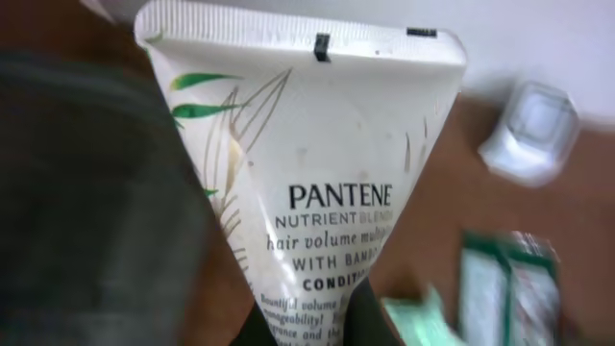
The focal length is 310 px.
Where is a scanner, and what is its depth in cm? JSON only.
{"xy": [531, 130], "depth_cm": 48.4}
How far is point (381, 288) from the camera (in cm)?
46.9
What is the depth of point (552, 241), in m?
0.503
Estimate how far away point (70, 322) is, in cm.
41.1
